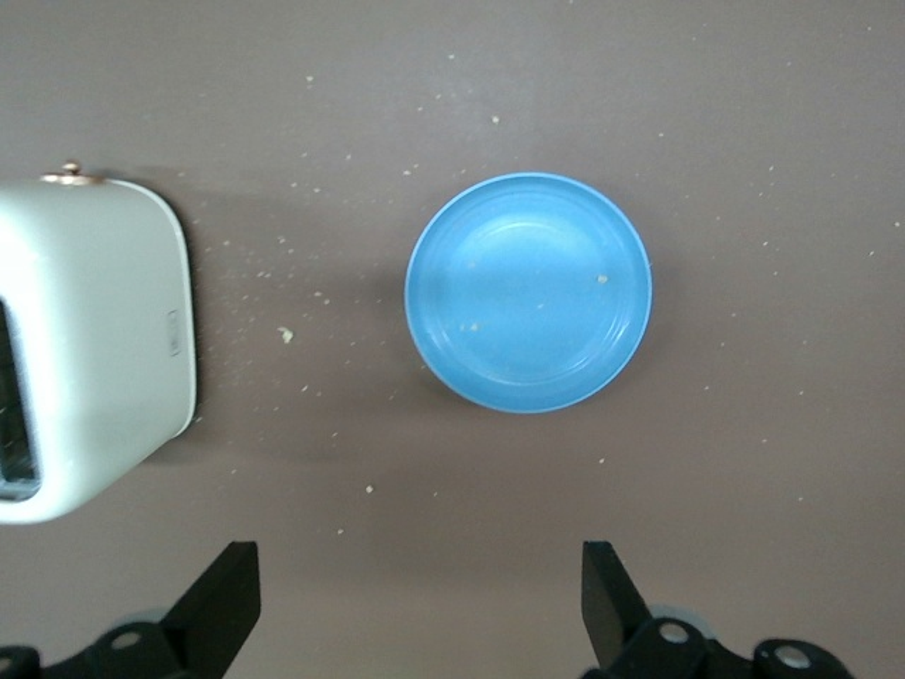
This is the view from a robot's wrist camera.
Q1. I want to know the distance between the gripper fingertips and the plate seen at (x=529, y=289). [cm] Just the number.
A1. 32.4

